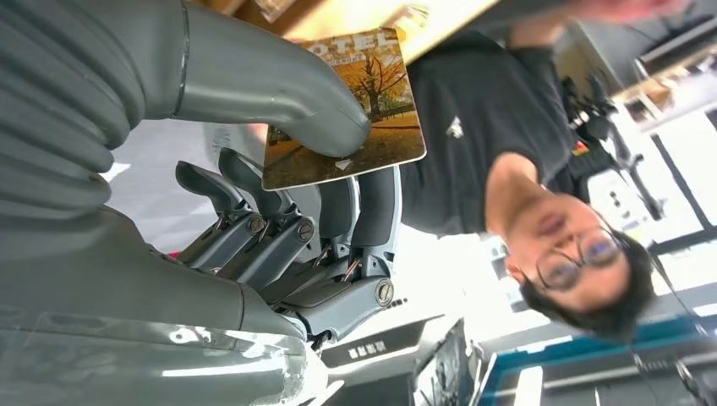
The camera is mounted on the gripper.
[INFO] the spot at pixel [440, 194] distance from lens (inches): 25.6
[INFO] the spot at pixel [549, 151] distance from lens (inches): 26.9
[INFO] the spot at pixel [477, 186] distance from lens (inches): 25.6
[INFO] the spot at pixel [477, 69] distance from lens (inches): 26.2
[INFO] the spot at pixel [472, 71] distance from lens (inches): 26.1
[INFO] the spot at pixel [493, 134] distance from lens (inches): 25.7
